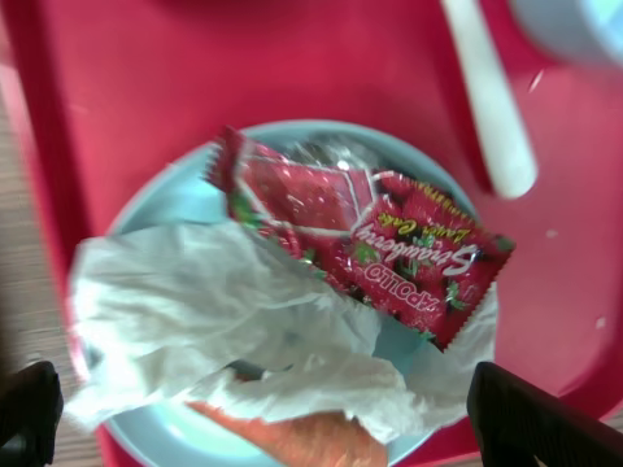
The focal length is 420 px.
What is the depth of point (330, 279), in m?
0.175
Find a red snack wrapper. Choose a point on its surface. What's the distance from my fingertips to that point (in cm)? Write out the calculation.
Where the fingertips would meet: pixel (263, 383), depth ≈ 9.5 cm
Red snack wrapper: pixel (387, 239), depth ≈ 18.0 cm
Forward = object depth − fingertip depth = 18.0 − 9.5 = 8.5 cm
Right of the fingertips ≈ 5.2 cm
Down from the fingertips ≈ -3.2 cm
Distance = √(forward² + right² + down²) = √(8.5² + 5.2² + (-3.2)²) = 10.5 cm
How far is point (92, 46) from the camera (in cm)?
15.8
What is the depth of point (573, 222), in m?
0.216
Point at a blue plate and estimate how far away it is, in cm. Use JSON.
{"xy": [170, 439], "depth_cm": 20.2}
